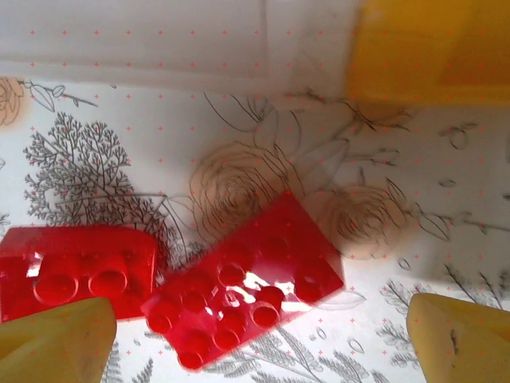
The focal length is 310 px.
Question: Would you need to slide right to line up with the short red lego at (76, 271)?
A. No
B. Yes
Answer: A

